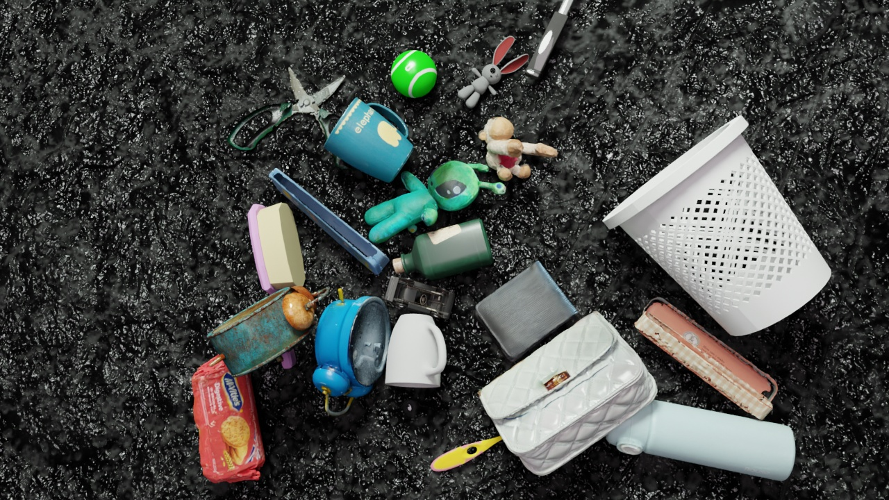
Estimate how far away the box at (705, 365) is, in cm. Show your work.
Opposite edges: (643, 309), (772, 404)
True size parallel to the image plane ≈ 19.9 cm
Size in the image = √((772 − 643)² + (404 − 309)²) = 160 px
Focal length ≈ 640 px
Distance = focal length × true size / size in the image = 640 × 19.9 / 160 = 79.6 cm
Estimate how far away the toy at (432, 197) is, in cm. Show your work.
Opposite edges: (368, 237), (505, 186)
True size parallel to the image plane ≈ 20.0 cm
Size in the image = √((505 − 368)² + (237 − 186)²) = 146 px
Distance = focal length × true size / size in the image = 640 × 20.0 / 146 = 87.7 cm
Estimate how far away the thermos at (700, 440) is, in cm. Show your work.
Opposite edges: (609, 432), (793, 465)
True size parallel to the image plane ≈ 22.6 cm
Size in the image = √((793 − 609)² + (465 − 432)²) = 187 px
Distance = focal length × true size / size in the image = 640 × 22.6 / 187 = 77.3 cm
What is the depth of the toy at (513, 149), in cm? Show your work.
Opposite edges: (491, 118), (554, 157)
True size parallel to the image plane ≈ 10.2 cm
Size in the image = √((554 − 491)² + (157 − 118)²) = 74 px
Distance = focal length × true size / size in the image = 640 × 10.2 / 74 = 88.2 cm
